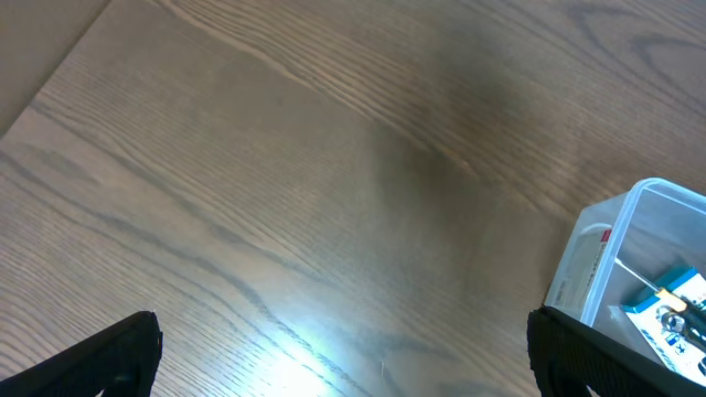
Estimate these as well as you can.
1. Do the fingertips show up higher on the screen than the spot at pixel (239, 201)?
no
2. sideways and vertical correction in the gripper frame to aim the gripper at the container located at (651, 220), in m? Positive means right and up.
(0.324, -0.119)
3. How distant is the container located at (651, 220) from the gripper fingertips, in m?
0.438
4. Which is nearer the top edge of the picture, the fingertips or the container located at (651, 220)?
the container located at (651, 220)
